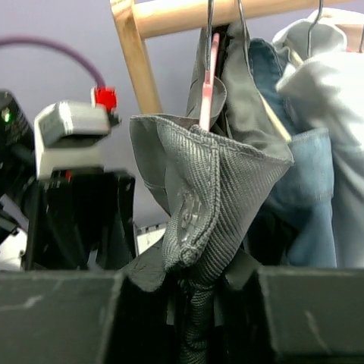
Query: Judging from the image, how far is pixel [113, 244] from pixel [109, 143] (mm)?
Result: 447
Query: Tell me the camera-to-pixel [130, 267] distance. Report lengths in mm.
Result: 85
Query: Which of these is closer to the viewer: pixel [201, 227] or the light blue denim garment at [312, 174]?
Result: pixel [201, 227]
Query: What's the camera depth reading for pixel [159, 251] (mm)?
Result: 96
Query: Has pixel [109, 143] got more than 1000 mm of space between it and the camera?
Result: Nope.
